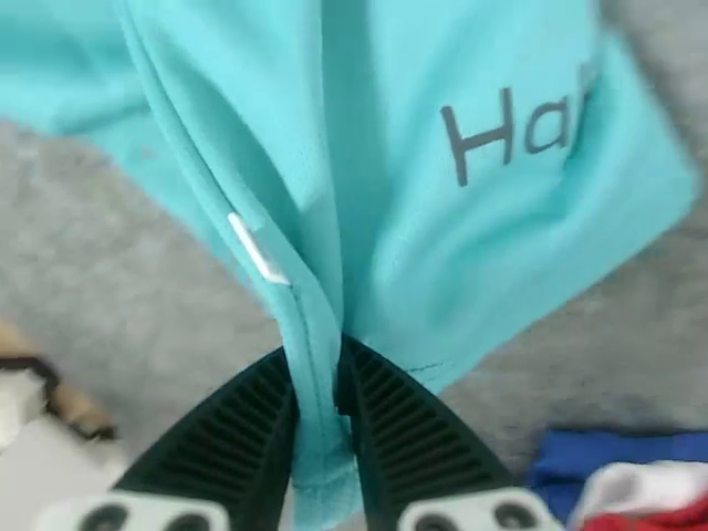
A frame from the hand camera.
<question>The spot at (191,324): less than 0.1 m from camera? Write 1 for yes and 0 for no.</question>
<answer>0</answer>
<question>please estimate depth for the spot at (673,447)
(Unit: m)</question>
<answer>0.190 m</answer>
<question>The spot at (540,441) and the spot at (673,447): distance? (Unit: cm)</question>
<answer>4.8 cm</answer>
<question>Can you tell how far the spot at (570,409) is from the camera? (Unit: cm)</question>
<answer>19.9 cm</answer>
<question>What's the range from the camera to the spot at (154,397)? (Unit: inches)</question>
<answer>8.8 in</answer>
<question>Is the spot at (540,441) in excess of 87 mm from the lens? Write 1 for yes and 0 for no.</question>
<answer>1</answer>
